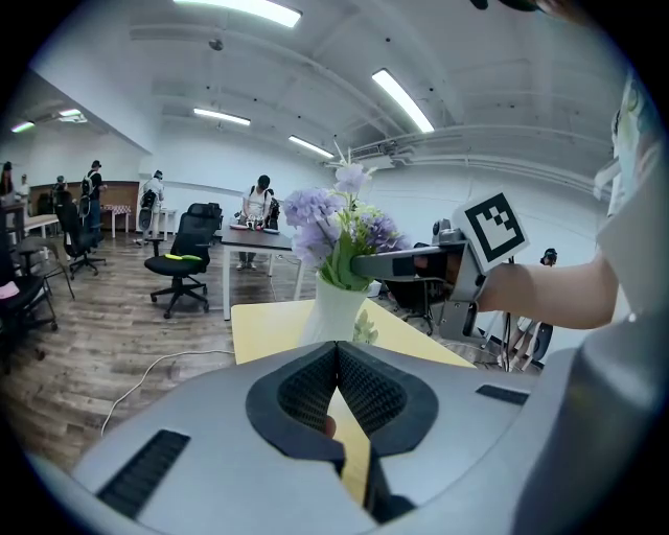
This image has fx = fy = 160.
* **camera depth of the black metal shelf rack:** Not in the image
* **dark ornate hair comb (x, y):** Not found
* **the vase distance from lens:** 0.2 m
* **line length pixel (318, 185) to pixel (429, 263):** 6.5 m
